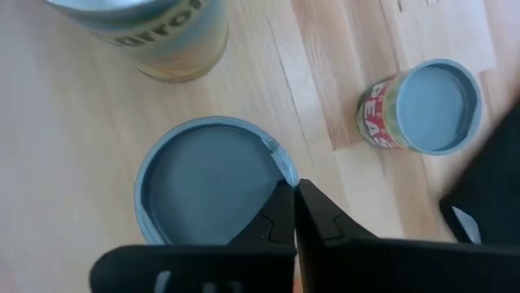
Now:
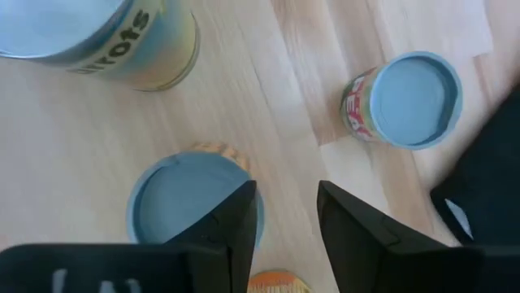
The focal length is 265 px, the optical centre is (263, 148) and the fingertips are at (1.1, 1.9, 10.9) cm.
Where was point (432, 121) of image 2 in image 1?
[451, 128]
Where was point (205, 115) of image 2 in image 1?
[230, 111]
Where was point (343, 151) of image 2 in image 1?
[357, 157]
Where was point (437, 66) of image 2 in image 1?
[456, 74]
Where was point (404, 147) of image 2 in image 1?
[426, 153]
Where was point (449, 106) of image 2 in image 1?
[468, 113]
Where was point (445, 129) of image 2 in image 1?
[466, 136]
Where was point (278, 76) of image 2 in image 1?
[296, 79]
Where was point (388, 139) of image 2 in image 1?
[412, 144]
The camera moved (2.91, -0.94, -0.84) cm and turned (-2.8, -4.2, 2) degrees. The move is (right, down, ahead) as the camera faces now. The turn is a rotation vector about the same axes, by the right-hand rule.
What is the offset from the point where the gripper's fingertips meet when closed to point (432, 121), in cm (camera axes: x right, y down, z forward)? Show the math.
In image 1: (451, 128)
Lens distortion: small
Corrected for the turn = (451, 128) rotated by (2.8, 4.2, -2) degrees = (482, 106)
Disparity in x = 482 - 432 = 50 px
Pixels from centre = 482 - 263 = 219 px
Depth = (focal length * move right - pixels from centre * move ahead) / disparity = (265 * 2.91 - 219 * (-0.84)) / 50 = (771.15 - (-183.96)) / 50 = 955.11 / 50 = 19.1 cm
Right of the camera = (x - centre x) * depth / focal length = (432 - 263) * 19.1 / 265 = 12.2 cm
Down from the camera = (y - centre y) * depth / focal length = (121 - 148) * 19.1 / 265 = -1.9 cm
From the fingertips = (right, down, depth) - fingertips = (12.2, -1.9, 19.1) - (1.1, 1.9, 10.9) = (11.1, -3.8, 8.2) cm
Between the fingers? no
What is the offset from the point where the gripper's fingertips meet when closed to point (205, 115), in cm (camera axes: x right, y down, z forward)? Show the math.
In image 1: (230, 111)
Lens distortion: small
Corrected for the turn = (230, 111) rotated by (2.8, 4.2, -2) degrees = (248, 99)
Disparity in x = 248 - 205 = 43 px
Pixels from centre = 248 - 263 = -15 px
Depth = (focal length * move right - pixels from centre * move ahead) / disparity = (265 * 2.91 - (-15) * (-0.84)) / 43 = (771.15 - 12.6) / 43 = 758.55 / 43 = 17.6 cm
Right of the camera = (x - centre x) * depth / focal length = (205 - 263) * 17.6 / 265 = -3.9 cm
Down from the camera = (y - centre y) * depth / focal length = (115 - 148) * 17.6 / 265 = -2.2 cm
From the fingertips = (right, down, depth) - fingertips = (-3.9, -2.2, 17.6) - (1.1, 1.9, 10.9) = (-5.0, -4.1, 6.7) cm
Between the fingers? no
